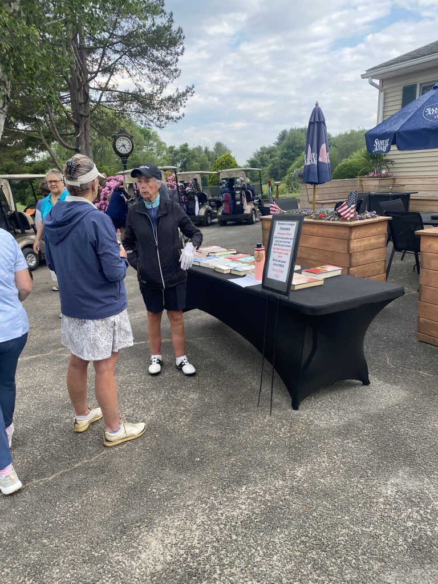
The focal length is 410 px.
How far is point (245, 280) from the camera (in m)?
3.559
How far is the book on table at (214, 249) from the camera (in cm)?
507.0
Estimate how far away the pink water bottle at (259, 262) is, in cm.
354.9
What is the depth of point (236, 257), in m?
4.543
